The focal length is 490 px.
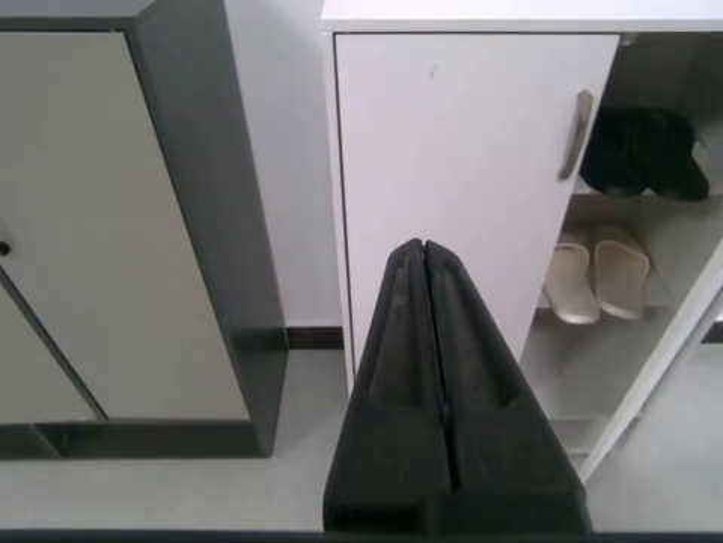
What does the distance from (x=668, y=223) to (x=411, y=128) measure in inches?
19.12

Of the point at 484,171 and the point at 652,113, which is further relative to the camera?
the point at 652,113

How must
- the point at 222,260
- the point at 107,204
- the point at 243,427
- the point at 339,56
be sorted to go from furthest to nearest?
the point at 243,427
the point at 222,260
the point at 107,204
the point at 339,56

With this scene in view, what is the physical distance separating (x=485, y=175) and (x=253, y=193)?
43.7 cm

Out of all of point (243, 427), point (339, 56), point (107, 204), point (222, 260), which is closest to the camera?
point (339, 56)

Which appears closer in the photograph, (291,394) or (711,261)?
(711,261)

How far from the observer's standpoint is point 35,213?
560mm

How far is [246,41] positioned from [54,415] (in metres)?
0.677

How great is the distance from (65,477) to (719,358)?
1365mm

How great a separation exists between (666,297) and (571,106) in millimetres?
415

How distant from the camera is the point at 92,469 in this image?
3.087ft

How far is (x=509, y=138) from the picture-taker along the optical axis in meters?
0.484

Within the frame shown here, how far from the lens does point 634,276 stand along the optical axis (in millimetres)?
750

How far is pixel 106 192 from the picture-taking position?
538mm

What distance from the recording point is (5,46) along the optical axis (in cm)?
44.0

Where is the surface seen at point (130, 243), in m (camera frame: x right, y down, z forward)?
(-0.269, -0.032, 0.585)

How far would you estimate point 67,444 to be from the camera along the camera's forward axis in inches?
36.79

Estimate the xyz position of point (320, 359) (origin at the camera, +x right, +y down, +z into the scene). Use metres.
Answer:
(-0.093, 0.194, 1.094)

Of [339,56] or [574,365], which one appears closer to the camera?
[339,56]

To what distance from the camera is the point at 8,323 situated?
2.248 ft

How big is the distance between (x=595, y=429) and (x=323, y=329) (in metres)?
0.584

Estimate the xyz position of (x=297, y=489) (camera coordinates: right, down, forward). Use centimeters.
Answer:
(-11.9, 39.9, 90.5)

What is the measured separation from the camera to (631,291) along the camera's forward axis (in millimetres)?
726
